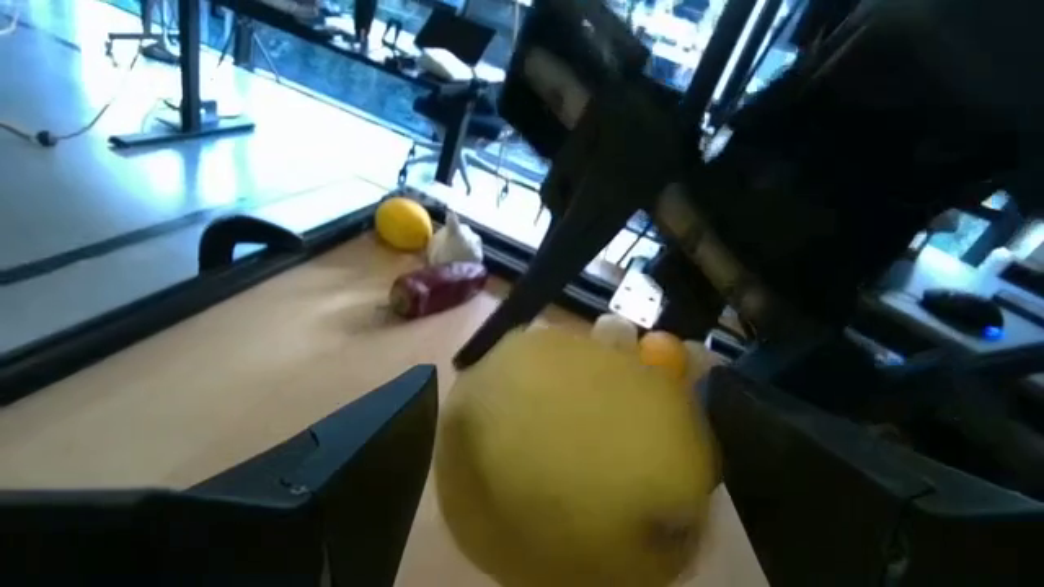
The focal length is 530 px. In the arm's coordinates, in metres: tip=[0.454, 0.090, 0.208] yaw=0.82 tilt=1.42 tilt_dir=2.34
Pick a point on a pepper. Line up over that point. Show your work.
Pepper: at (433, 287)
Spot straight below the gripper: (575, 390)
Gap right in the picture ≈ -0.045 m
Gap up in the picture ≈ 0.337 m
Picture right, in the arm's axes = (cos(yaw), sin(yaw)) = (cos(0.82), sin(0.82)) = (0.682, 0.731)
Picture up, in the arm's axes = (-sin(yaw), cos(yaw)) = (-0.731, 0.682)
Move = gap right * picture right + gap up * picture up = -0.045 * (0.682, 0.731) + 0.337 * (-0.731, 0.682) = (-0.277, 0.197) m
New position = tip + move = (0.454, 0.090) + (-0.277, 0.197) = (0.177, 0.287) m
Distance to move = sqrt((-0.277)^2 + 0.197^2) = 0.340 m
Lined up before moving (within 0.02 m)? 0.340 >= 0.02, so no
